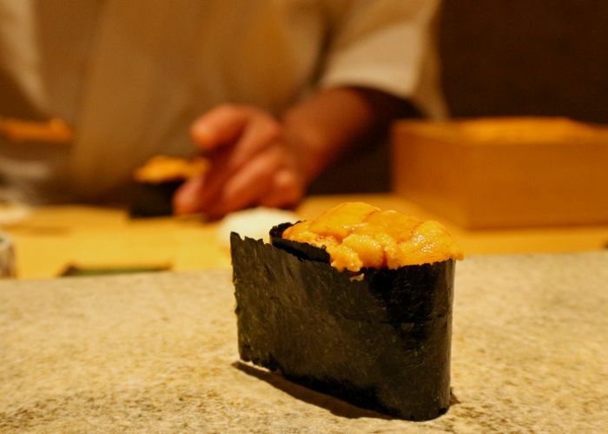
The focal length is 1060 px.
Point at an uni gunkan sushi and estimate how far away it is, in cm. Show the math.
Location: (353, 306)
Edges: (231, 251), (448, 350)
Span in the image = √((448 − 231)² + (350 − 251)²) = 239 px
Actual span ≈ 5.2 cm
Distance = focal length × actual span ÷ span in the image = 1060 × 5.2 ÷ 239 = 23.1 cm
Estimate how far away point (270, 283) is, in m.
0.243
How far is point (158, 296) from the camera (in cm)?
28.7
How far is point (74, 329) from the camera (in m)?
0.267
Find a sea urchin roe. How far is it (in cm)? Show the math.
Location: (375, 237)
Edges: (285, 230), (459, 247)
Span in the image = √((459 − 285)² + (247 − 230)²) = 175 px
Actual span ≈ 3.8 cm
Distance = focal length × actual span ÷ span in the image = 1060 × 3.8 ÷ 175 = 23.0 cm
